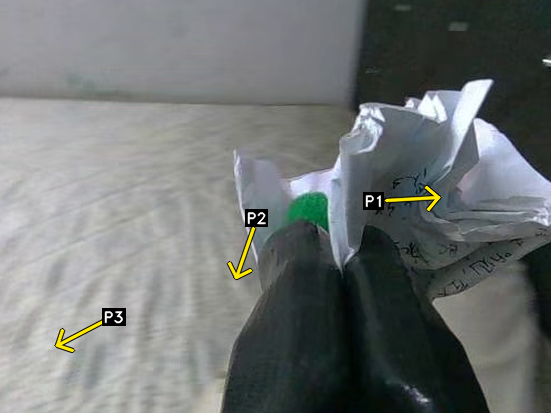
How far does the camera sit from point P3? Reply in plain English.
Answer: Looks like 58.0 centimetres.
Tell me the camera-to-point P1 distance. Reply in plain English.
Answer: About 10.8 centimetres from the camera.
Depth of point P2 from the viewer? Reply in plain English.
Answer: It's 71.2 centimetres away.
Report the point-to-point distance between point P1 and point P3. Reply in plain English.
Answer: Approximately 59.7 centimetres.
